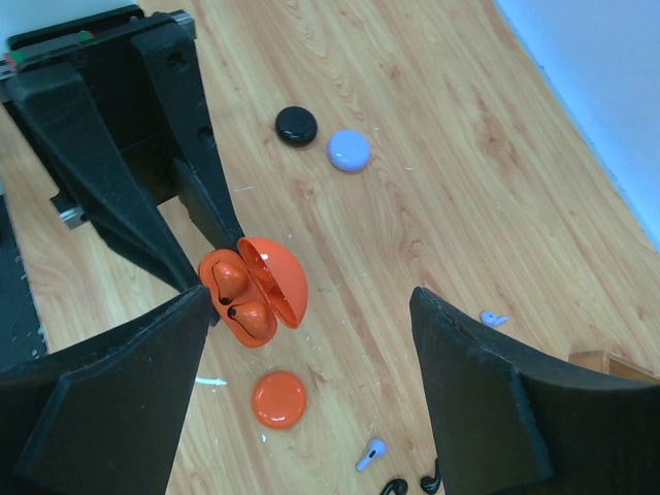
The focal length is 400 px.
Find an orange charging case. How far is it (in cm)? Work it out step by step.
Position in the image: (258, 286)
Edge pixels: (237, 246), (276, 323)
Apparent span = √((276 - 237)² + (323 - 246)²) = 86 px
Actual span ≈ 4.1 cm
Depth = focal length · actual span / apparent span = 400 · 4.1 / 86 = 19.1 cm
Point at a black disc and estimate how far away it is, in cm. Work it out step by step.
Position in the image: (296, 128)
Edge pixels: (275, 126), (317, 126)
Apparent span = 317 - 275 = 42 px
Actual span ≈ 4.7 cm
Depth = focal length · actual span / apparent span = 400 · 4.7 / 42 = 44.8 cm
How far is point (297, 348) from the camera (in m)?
0.388
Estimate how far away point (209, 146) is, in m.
0.180
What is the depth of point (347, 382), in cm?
38.9
